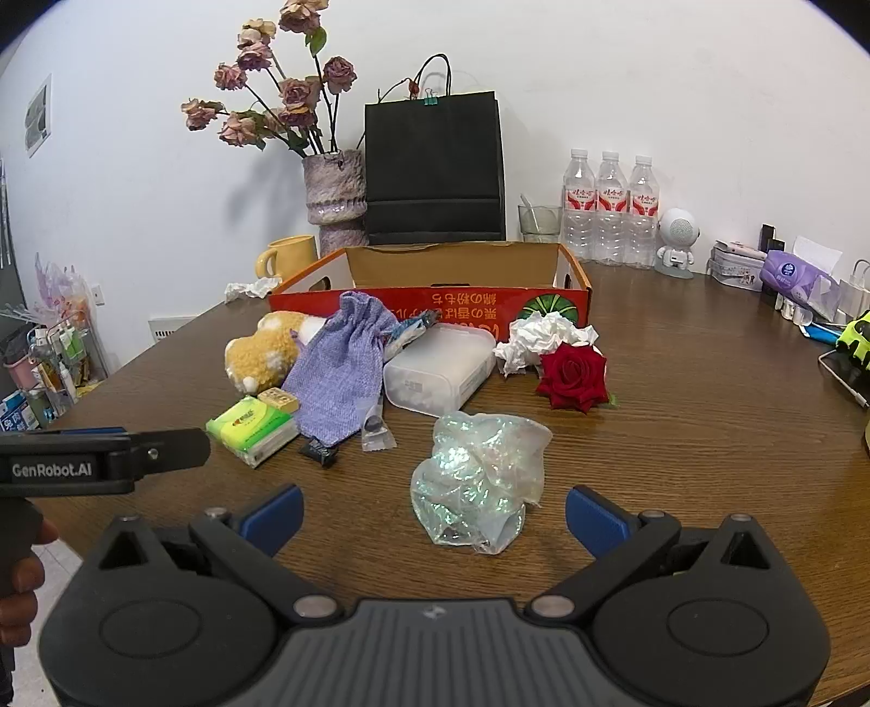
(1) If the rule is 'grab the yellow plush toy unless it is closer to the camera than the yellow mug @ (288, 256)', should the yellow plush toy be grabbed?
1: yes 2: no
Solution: 2
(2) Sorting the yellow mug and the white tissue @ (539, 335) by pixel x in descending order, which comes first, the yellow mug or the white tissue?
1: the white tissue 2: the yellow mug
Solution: 1
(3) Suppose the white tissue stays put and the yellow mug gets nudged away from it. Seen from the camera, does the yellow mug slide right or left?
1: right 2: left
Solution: 2
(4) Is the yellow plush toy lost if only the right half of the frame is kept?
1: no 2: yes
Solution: 2
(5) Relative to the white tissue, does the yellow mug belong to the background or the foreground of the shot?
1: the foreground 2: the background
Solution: 2
